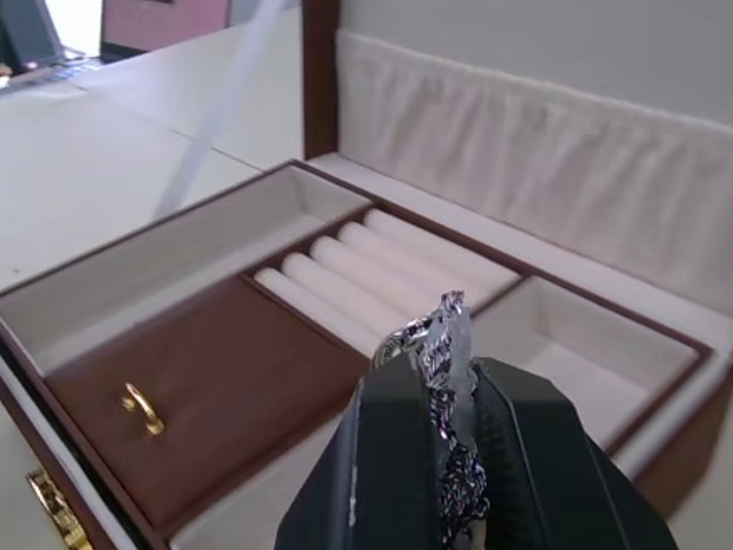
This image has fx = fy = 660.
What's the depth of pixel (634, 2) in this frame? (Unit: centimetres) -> 21 centimetres.
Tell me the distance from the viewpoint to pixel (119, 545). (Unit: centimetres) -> 16 centimetres.
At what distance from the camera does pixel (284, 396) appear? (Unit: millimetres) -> 193 millimetres.
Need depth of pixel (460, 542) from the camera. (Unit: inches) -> 3 inches.
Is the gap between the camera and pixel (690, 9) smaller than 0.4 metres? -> Yep.
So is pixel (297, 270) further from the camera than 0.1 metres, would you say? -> Yep.
